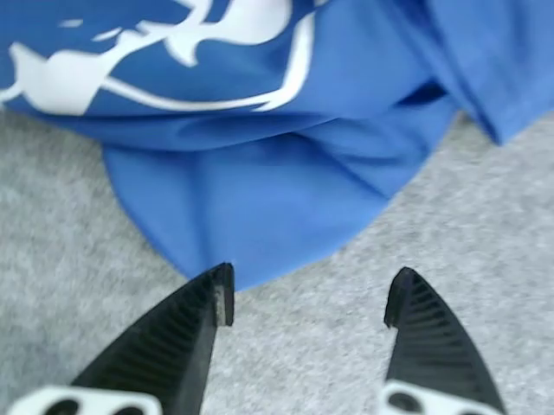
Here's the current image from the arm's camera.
- How far is the point at (388, 73) to the point at (531, 296) in cm?
- around 14.0 cm
- The point at (169, 308): less than 5 cm from camera?
- nope
- Give me the depth of the point at (171, 227). (in cm)
- around 17.0 cm
- What's the range from the camera to the point at (491, 365) in cm?
- around 21.1 cm
- Can you tell how far the point at (17, 193) is from the camera in cm?
- around 16.1 cm
- Now find how far the point at (234, 133) is from the point at (171, 227). (in cm)
- around 5.0 cm
- If I'm looking through this camera, how far away is the point at (234, 133) in cm?
- around 15.7 cm
- How far from the camera would you say the point at (388, 73) is in cm?
- around 16.4 cm
